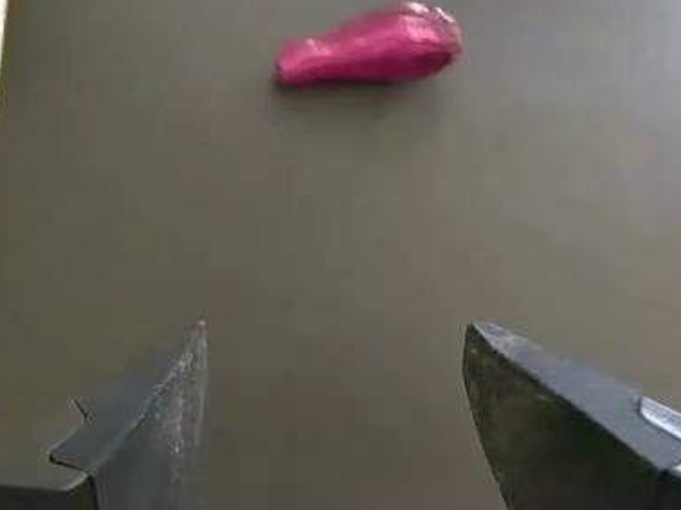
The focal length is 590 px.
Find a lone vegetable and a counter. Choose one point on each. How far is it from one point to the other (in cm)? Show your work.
Lone vegetable: pixel (372, 44), depth ≈ 19.0 cm
Counter: pixel (624, 206), depth ≈ 20.6 cm
Offset across the image ≈ 10.5 cm
Depth offset = 20.6 − 19.0 = 1.6 cm
Distance = √(offset across the image² + depth offset²) = √(10.5² + 1.6²) = 10.6 cm
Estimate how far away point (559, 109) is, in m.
0.21
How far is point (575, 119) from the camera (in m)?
0.21
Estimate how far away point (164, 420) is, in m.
0.08
